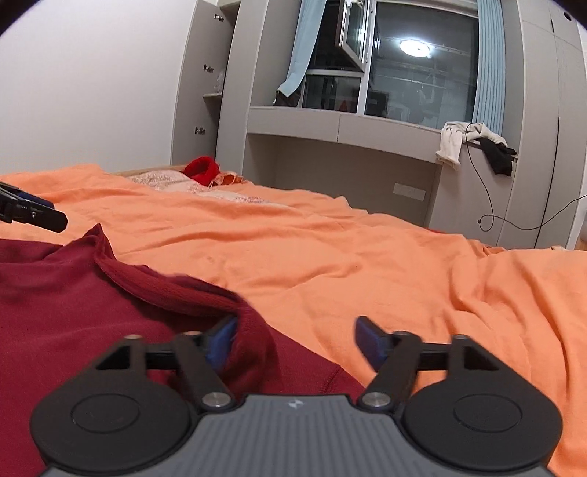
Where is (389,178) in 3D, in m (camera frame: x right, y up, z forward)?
(0.741, 0.630, 2.048)

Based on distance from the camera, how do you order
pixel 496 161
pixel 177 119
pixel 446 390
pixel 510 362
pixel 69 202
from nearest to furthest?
1. pixel 446 390
2. pixel 510 362
3. pixel 69 202
4. pixel 496 161
5. pixel 177 119

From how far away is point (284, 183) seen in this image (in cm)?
241.8

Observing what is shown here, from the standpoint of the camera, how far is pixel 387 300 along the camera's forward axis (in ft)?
0.96

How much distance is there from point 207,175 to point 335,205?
25.95 inches

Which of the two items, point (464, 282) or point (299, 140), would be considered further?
point (299, 140)

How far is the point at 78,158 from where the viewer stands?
122.5cm

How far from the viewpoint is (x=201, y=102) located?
196.1 centimetres

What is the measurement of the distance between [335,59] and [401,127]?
1.25 metres

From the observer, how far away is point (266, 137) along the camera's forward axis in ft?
6.85

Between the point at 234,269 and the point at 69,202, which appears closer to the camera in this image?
the point at 234,269

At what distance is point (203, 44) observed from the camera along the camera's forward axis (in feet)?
5.53

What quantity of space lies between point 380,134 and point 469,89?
4.484 feet

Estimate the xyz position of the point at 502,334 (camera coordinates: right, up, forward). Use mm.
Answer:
(191, -73, 194)

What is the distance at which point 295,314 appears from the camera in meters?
0.27

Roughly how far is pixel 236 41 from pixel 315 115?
3.260 ft

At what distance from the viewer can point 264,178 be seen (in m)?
2.25

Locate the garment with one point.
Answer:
[91,311]
